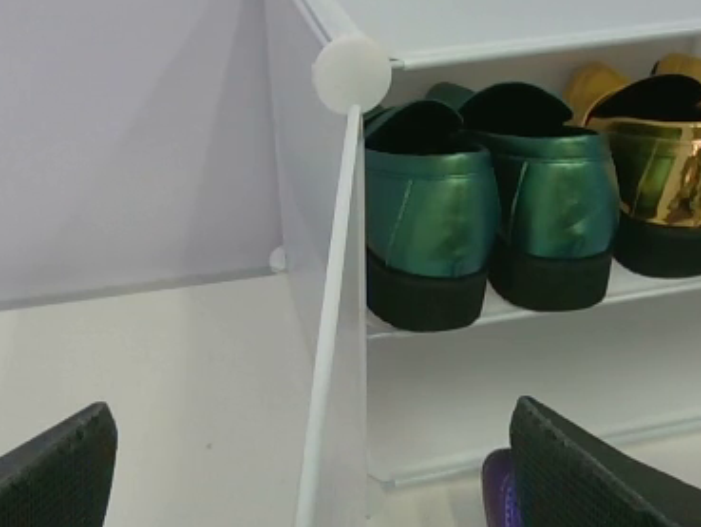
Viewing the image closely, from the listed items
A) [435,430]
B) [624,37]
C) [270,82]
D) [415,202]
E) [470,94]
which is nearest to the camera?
[624,37]

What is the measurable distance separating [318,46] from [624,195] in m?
0.236

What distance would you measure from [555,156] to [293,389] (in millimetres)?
300

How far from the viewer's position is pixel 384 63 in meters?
0.348

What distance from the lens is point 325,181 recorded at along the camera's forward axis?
41.6 cm

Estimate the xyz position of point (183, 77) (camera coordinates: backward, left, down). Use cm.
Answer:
(-64.6, 14.4, -15.9)

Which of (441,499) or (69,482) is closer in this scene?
(69,482)

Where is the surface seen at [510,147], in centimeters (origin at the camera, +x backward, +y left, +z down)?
(-45.0, -9.3, -6.7)

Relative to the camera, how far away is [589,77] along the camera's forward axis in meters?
0.595

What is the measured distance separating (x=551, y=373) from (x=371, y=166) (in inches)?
11.29

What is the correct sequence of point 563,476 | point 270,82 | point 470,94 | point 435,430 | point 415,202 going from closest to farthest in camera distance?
point 563,476, point 415,202, point 470,94, point 435,430, point 270,82

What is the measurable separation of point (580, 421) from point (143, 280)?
0.437m

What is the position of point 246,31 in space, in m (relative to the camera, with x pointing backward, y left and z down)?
(-0.635, 0.088, -0.193)

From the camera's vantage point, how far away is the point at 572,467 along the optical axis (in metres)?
0.110

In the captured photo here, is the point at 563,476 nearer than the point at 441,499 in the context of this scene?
Yes

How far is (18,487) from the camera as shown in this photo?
3.80 inches

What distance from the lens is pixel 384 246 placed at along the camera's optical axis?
44.1 centimetres

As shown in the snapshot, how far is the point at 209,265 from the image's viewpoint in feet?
2.481

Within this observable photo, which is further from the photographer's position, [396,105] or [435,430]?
[435,430]

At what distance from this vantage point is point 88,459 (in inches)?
4.96

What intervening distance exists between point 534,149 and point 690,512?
0.372m

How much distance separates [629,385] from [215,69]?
436 millimetres

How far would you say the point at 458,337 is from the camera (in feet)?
2.176
